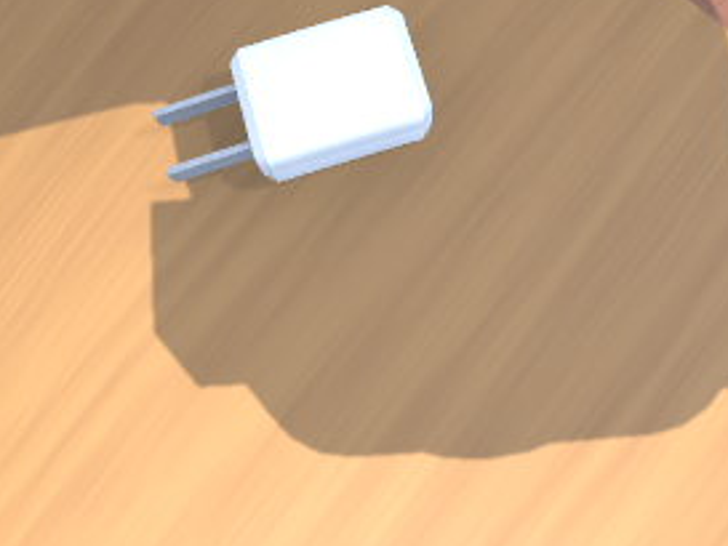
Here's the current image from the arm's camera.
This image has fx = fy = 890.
Question: What's the straight distance from the charger @ (x=318, y=97) over to the surface at (x=294, y=318)? Tell me briefly.
Answer: About 4.4cm apart.

Question: Depth reading at the charger @ (x=318, y=97)? Tell me briefly.
Answer: Around 16.7cm.

Question: Report the depth value at the surface at (x=294, y=318). Tell me briefly.
Answer: The depth is 17.9cm.

Question: What is the direct line distance between the surface at (x=329, y=227) and the surface at (x=641, y=352)? Tell me briefly.
Answer: Estimated: 6.9cm.

Question: Depth of the surface at (x=641, y=352) from the viewer? Tell me briefly.
Answer: It's about 17.4cm away.

Question: Find the depth of the surface at (x=430, y=520). Tell me briefly.
Answer: The depth is 17.1cm.

